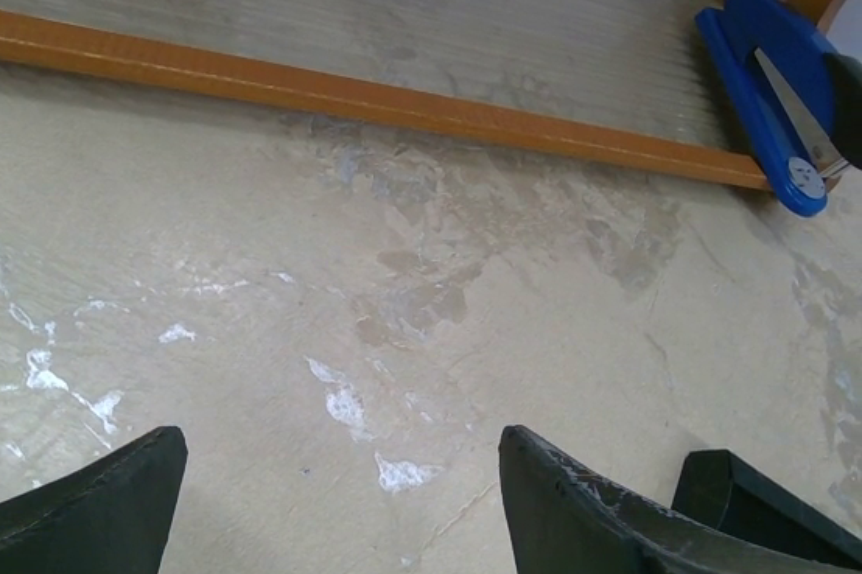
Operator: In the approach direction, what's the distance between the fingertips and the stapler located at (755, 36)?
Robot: 291 mm forward.
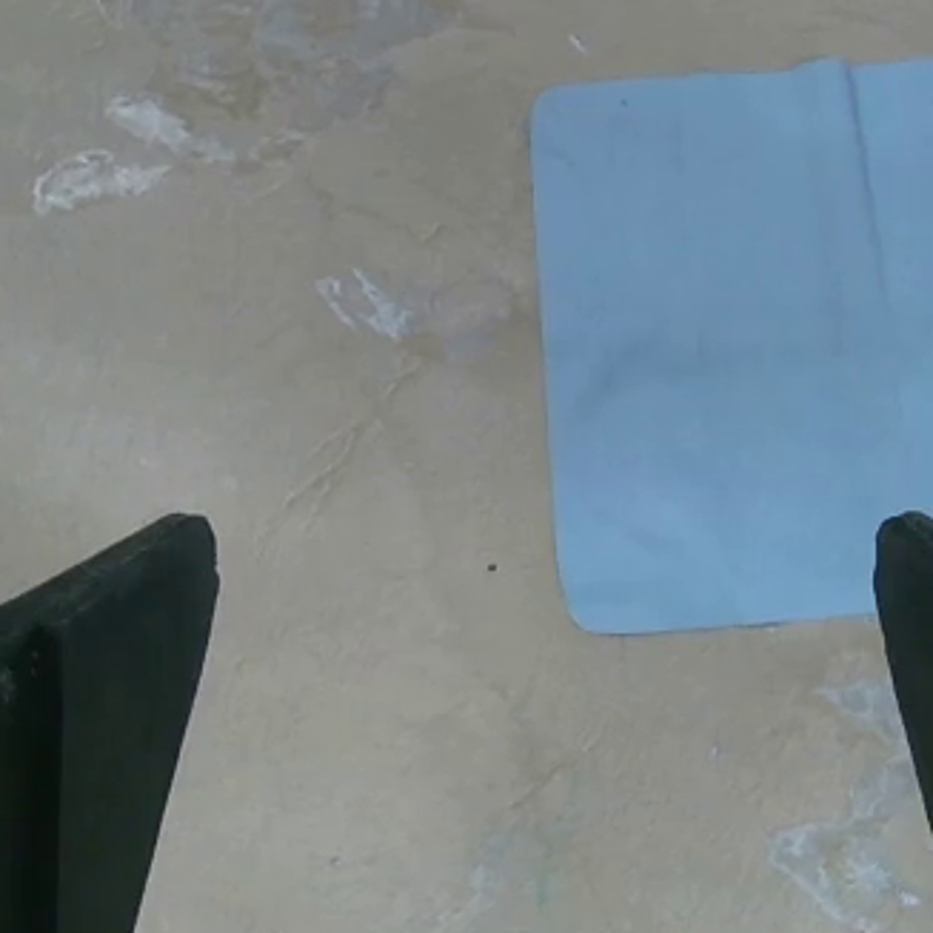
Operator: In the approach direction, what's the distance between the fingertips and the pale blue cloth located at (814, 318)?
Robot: 110 mm forward.
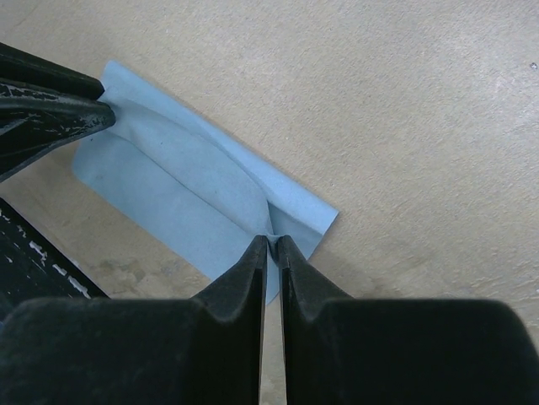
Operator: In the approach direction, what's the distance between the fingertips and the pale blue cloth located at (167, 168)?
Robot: 41 mm forward.
